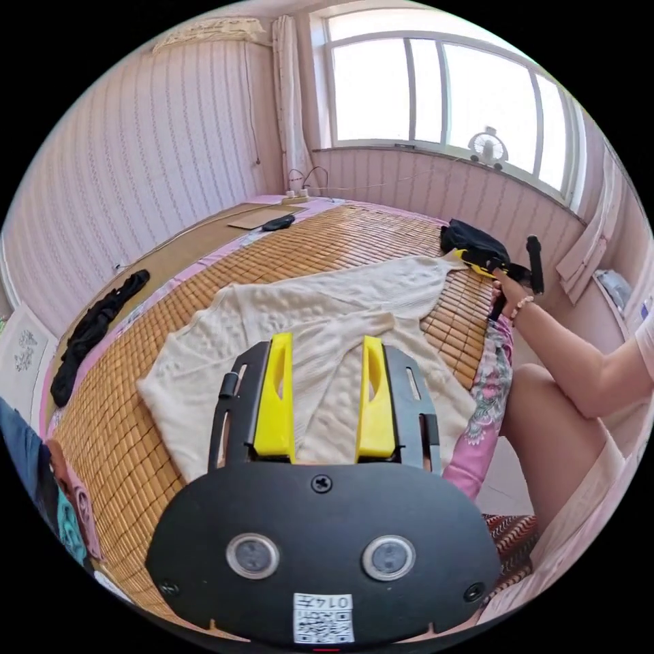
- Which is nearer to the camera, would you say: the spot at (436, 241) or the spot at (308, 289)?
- the spot at (308, 289)
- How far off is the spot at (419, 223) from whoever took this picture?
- 78.7 centimeters
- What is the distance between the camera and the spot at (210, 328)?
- 40.3 centimeters
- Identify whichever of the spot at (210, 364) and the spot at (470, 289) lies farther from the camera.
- the spot at (470, 289)
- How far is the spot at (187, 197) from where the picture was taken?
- 110.2 centimeters
